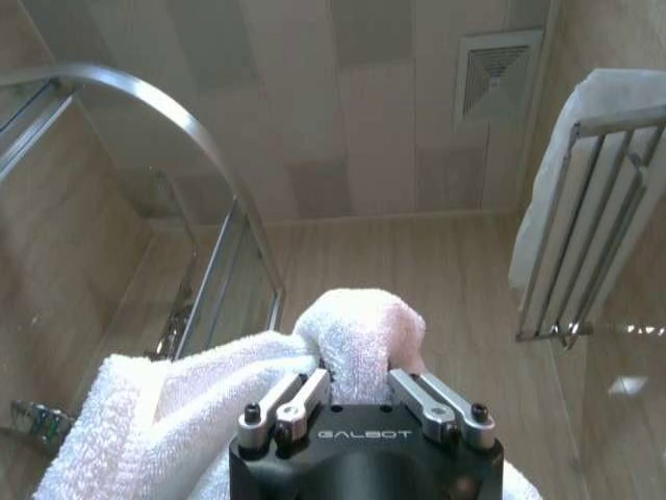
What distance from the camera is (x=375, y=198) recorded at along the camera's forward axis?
1670mm

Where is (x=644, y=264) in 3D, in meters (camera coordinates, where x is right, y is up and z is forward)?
(0.691, -0.021, 0.760)

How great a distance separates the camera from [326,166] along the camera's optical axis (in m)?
1.596

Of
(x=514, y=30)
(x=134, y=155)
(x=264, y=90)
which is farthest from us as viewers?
(x=134, y=155)

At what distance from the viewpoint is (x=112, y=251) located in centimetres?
169.3

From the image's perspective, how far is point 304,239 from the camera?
1766 mm

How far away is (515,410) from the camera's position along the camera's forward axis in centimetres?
116.7

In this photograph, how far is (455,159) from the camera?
4.948ft

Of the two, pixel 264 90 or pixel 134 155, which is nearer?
pixel 264 90

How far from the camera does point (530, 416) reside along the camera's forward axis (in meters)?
1.151

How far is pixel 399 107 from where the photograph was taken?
140.2 centimetres

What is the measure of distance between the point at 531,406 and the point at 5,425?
1.868 meters

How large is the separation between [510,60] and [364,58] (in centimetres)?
53.8

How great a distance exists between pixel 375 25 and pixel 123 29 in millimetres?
1007

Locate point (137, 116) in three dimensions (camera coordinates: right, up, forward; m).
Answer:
(-0.914, 0.464, 1.528)

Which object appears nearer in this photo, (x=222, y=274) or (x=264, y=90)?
(x=222, y=274)

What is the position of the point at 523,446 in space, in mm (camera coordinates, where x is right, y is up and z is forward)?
(611, -480, 1105)

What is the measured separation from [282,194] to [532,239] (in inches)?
46.76

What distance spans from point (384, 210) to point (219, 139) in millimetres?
836

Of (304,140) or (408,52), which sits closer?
(408,52)

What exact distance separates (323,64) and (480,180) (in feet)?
2.654

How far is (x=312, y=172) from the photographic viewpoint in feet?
5.326

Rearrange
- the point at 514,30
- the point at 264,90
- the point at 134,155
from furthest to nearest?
the point at 134,155, the point at 264,90, the point at 514,30
